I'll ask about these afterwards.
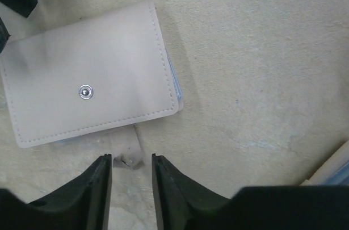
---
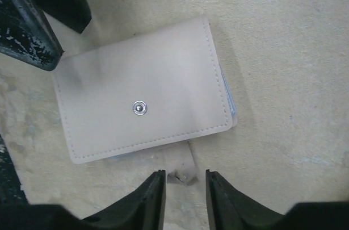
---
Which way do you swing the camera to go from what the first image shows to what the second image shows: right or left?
Left.
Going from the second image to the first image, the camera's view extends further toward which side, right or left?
Right.
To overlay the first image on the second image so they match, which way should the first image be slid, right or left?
Right.
